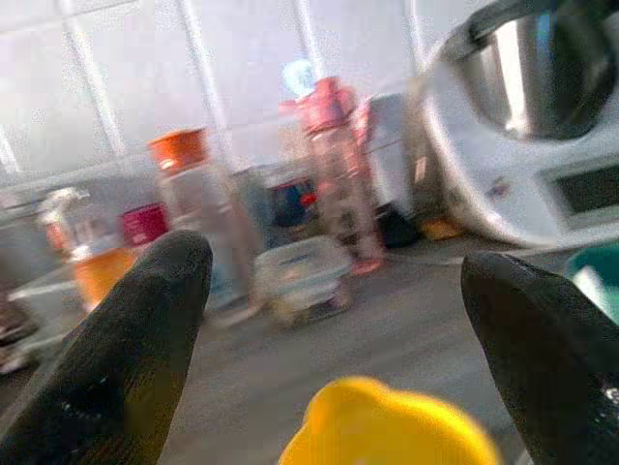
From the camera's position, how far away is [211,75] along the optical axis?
2.151 feet

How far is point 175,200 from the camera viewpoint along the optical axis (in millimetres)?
486

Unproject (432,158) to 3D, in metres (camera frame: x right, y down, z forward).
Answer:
(0.189, -0.118, 0.618)

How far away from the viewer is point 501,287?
0.085 m

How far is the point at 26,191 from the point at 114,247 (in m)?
0.420

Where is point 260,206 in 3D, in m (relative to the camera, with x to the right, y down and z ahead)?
(-0.090, -0.045, 0.675)

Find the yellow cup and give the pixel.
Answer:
(387, 426)

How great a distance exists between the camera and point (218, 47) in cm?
64.6

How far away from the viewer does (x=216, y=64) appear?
2.140ft

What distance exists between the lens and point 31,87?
0.628 m

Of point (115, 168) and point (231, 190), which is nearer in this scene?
point (231, 190)

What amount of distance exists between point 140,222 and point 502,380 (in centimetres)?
60.0

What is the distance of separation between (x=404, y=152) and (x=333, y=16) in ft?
0.854

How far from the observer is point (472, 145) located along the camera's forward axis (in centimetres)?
52.2

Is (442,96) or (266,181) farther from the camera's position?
(266,181)

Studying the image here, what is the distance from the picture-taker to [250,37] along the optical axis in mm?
649

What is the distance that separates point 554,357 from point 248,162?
25.78 inches

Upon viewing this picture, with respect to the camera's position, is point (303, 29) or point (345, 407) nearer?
point (345, 407)
